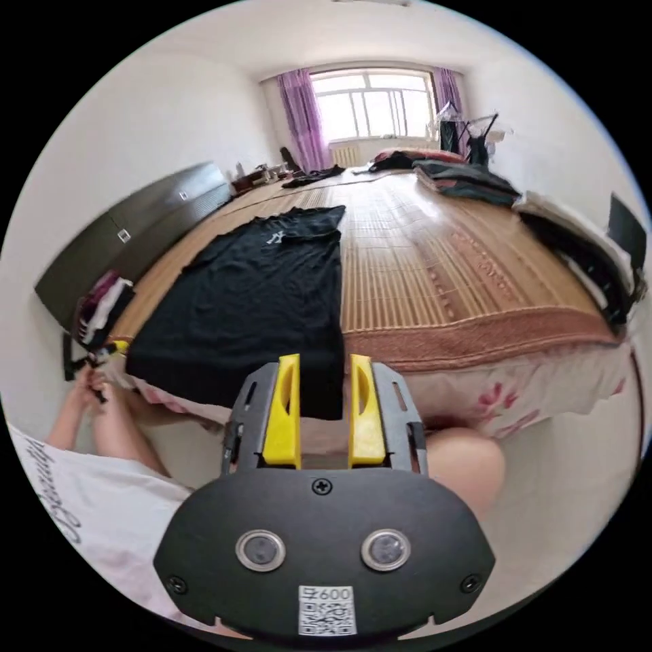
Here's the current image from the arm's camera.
Q1. Is distance camera to the spot at (458, 373) smaller than 300 millimeters?
A1. no

Q2. The spot at (319, 180) — depth?
A2. 2065 millimeters

Q3. how far away is the spot at (375, 261) from the camera in this shot
A3. 736 millimeters

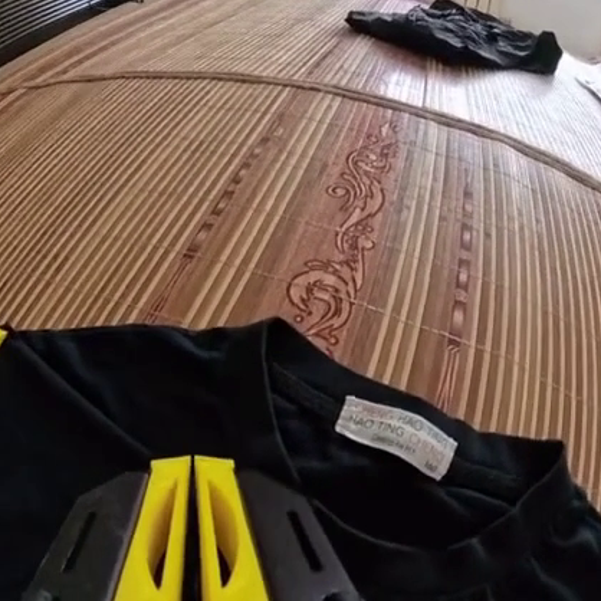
Q4. Is distance camera to the spot at (529, 456) smaller than 800 millimeters?
A4. yes

Q5. The spot at (95, 193) — depth?
A5. 589 millimeters

Q6. how far away is the spot at (252, 439) from the camera in this shot
A6. 345 millimeters

